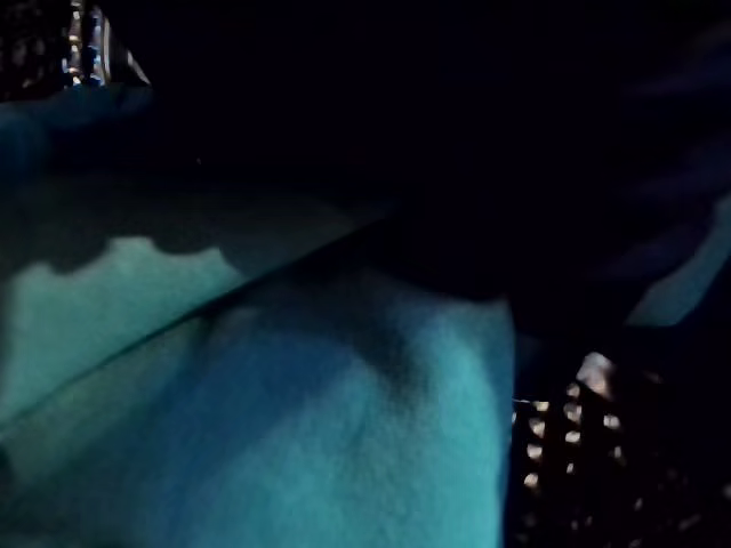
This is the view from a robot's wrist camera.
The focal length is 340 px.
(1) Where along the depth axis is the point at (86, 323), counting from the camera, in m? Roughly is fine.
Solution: 0.06 metres
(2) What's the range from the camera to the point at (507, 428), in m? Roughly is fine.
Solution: 0.08 metres
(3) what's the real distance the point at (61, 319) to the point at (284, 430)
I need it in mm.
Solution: 45 millimetres
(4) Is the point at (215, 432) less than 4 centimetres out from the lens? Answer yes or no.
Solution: no
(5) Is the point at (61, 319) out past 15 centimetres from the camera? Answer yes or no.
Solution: no
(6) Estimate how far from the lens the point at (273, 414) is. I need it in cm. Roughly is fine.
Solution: 7 centimetres
